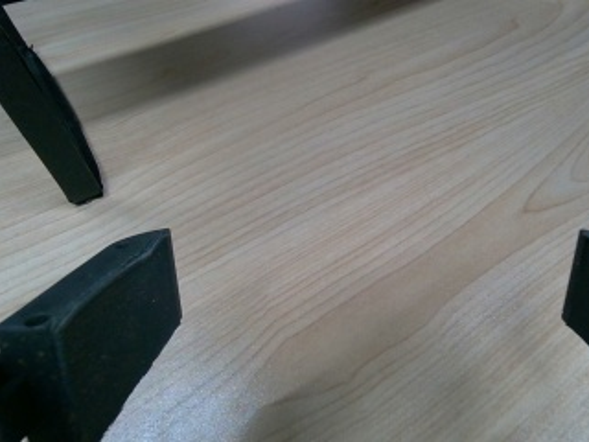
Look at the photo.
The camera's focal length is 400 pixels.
1. How far away does point 293,225 sit from the point where this was shot? Answer in centimeters.
15.1 cm.
2. I'd like the distance from the camera to point 404,385. Answer in centimeters.
10.7 cm.
3. Find the distance between point 335,396 and the camera. Answer in centimeters.
10.8 cm.
